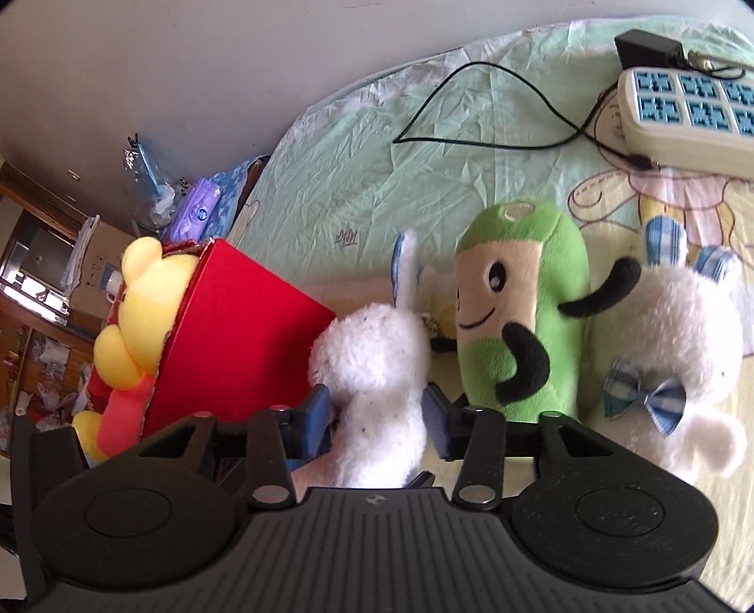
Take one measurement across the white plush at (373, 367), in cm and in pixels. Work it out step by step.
True size ≈ 5.4 cm
Edges: (310, 358), (426, 376)
Size in the image = √((426 − 310)² + (376 − 358)²) = 117 px
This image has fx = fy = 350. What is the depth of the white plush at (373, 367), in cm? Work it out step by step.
Depth = focal length × true size ÷ size in the image = 350 × 5.4 ÷ 117 = 16.2 cm
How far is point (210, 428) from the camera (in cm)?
7.6
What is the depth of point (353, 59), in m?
0.450
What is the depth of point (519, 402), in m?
0.129
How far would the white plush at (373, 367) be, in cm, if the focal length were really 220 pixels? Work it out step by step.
Depth = focal length × true size ÷ size in the image = 220 × 5.4 ÷ 117 = 10.2 cm
